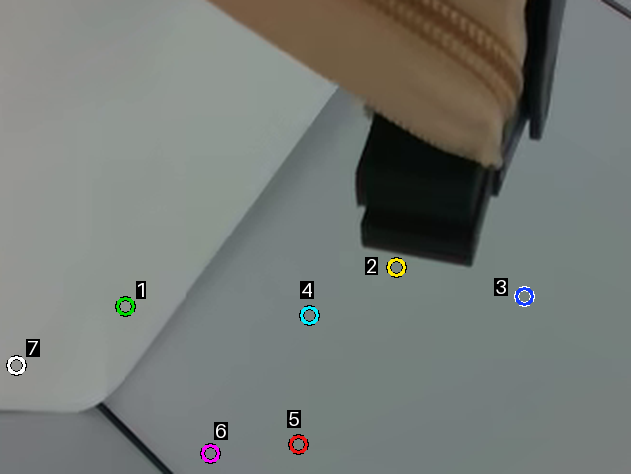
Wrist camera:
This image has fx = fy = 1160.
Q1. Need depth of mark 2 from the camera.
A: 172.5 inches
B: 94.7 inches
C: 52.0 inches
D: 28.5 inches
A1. D

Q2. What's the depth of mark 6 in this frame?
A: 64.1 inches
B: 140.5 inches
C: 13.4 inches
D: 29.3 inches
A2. D

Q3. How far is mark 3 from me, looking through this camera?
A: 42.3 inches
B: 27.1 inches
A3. B

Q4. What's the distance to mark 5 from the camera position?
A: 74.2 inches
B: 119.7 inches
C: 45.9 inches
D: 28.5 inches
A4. D

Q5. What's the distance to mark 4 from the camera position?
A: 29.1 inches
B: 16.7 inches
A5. A

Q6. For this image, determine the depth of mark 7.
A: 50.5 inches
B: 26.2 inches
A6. B

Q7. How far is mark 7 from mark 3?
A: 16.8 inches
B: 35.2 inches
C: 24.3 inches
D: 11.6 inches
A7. D

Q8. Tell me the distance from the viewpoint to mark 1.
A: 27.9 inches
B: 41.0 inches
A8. A

